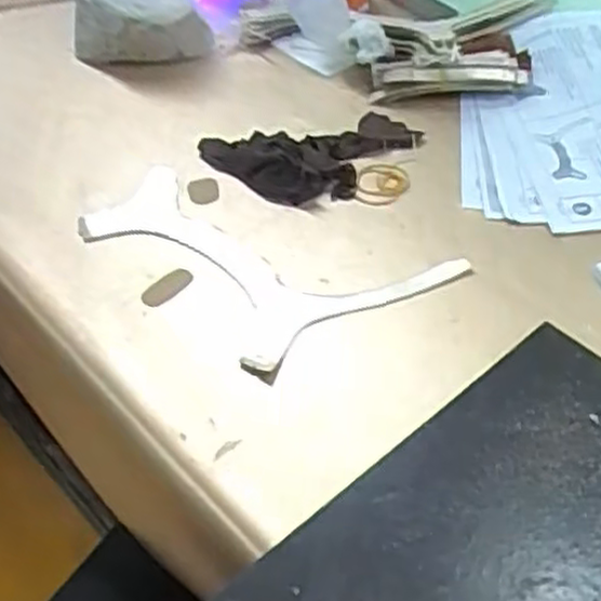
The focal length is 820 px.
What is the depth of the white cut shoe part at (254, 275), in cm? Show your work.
Edges: (78, 220), (472, 271)
True size ~ 30.7 cm
Apparent size = sqrt((472 - 78)**2 + (271 - 220)**2) = 397 px
Depth = focal length * true size / apparent size = 820 * 30.7 / 397 = 63.4 cm
